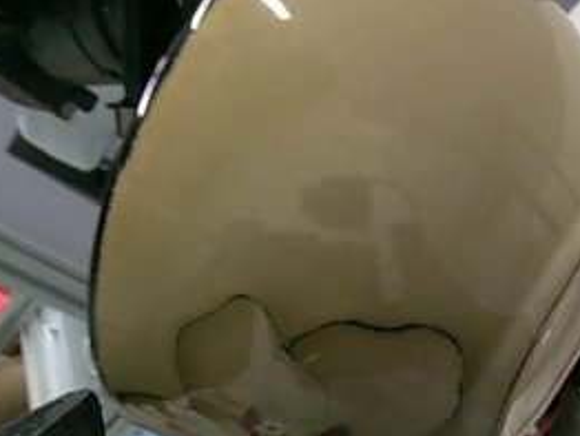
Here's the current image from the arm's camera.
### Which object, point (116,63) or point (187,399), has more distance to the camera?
point (116,63)

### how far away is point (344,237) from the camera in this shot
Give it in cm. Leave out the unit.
11.6

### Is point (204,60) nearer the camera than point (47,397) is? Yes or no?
Yes

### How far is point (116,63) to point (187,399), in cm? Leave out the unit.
20.0

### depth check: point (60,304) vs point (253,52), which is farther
point (60,304)

